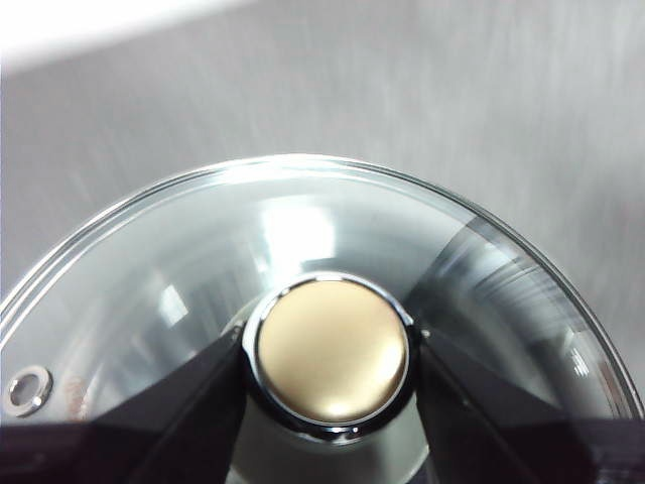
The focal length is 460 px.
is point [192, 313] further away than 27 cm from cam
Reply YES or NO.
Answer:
NO.
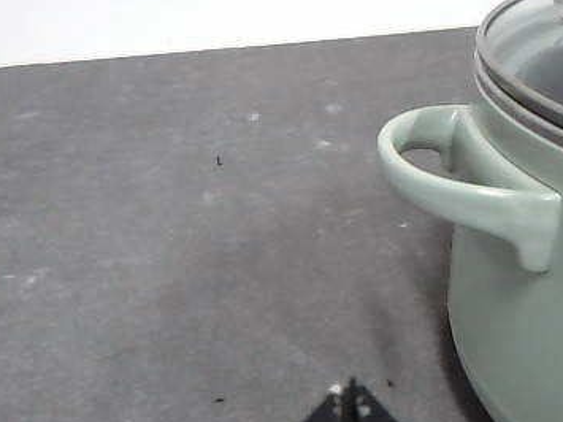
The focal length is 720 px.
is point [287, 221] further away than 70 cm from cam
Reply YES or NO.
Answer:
NO.
